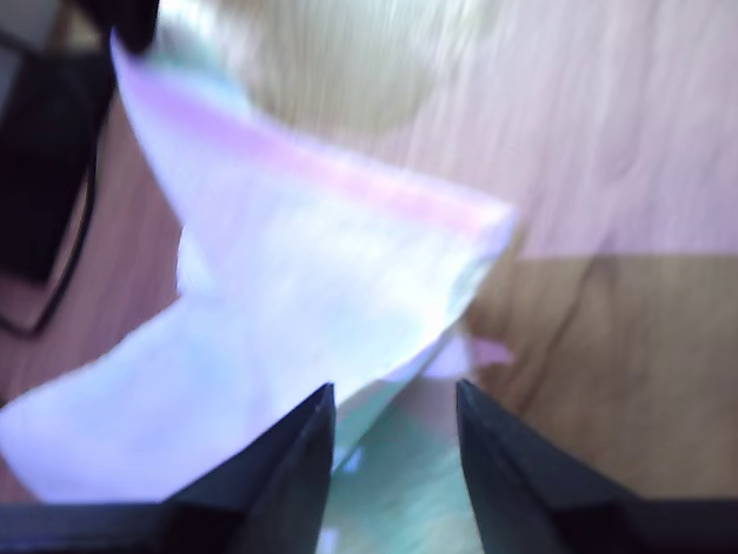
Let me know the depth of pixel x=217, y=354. about 23.0cm
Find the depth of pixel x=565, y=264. about 16.1cm
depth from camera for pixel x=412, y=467 about 17.0cm
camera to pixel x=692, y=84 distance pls about 15.3cm
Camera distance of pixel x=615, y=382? about 14.5cm
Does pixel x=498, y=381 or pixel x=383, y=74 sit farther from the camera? pixel x=383, y=74
